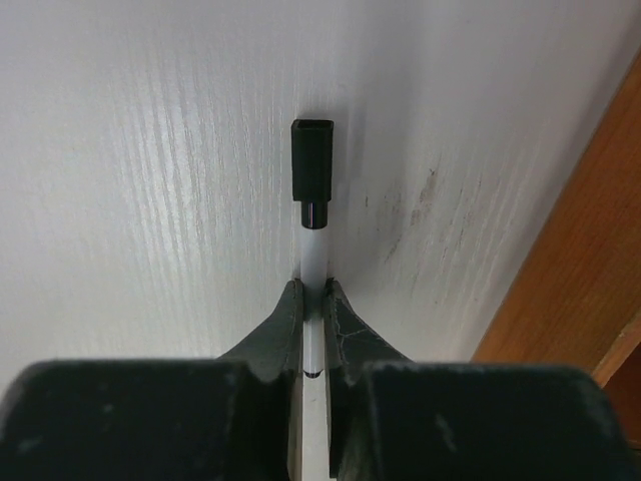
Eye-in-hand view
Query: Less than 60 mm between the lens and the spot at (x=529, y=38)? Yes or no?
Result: No
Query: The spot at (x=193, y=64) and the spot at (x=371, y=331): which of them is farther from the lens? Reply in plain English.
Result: Of the two, the spot at (x=193, y=64) and the spot at (x=371, y=331), the farther is the spot at (x=193, y=64).
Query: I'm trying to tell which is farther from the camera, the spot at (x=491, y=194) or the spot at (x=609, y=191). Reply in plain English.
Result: In terms of distance to the camera, between the spot at (x=491, y=194) and the spot at (x=609, y=191) the larger belongs to the spot at (x=491, y=194).
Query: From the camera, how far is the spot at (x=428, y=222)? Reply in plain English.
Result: The camera's distance to the spot at (x=428, y=222) comes out to 139 mm.
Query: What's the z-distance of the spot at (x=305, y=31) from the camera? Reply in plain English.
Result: The camera is separated from the spot at (x=305, y=31) by 111 mm.
